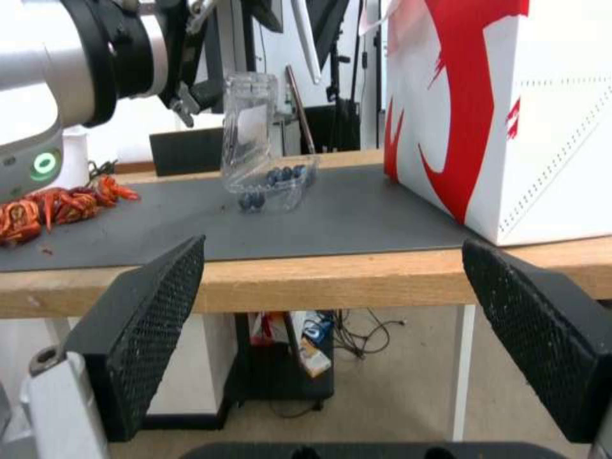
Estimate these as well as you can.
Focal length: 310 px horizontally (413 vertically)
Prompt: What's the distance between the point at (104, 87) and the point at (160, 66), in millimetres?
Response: Estimated: 53 millimetres.

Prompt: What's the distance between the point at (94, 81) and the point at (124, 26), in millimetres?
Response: Estimated: 42 millimetres.

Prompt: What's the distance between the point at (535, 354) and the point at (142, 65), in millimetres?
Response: Estimated: 298 millimetres.

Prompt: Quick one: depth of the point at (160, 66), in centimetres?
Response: I'd estimate 27.2 centimetres.

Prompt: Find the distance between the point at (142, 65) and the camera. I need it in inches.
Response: About 10.2 inches from the camera.

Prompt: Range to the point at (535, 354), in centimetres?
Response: Depth: 8.2 centimetres.

